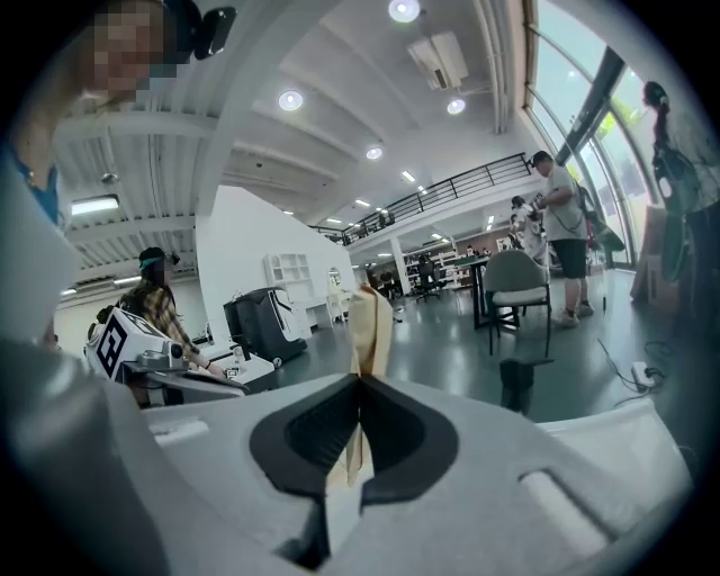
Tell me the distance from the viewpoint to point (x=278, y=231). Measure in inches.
The depth is 143.0 in.

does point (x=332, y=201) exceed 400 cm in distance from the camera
yes

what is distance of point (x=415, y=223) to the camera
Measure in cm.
Around 574.2 cm.

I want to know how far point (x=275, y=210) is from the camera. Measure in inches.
143.3 in.

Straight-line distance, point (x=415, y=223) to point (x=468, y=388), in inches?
Close to 230.5 in.

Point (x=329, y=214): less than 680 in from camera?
yes

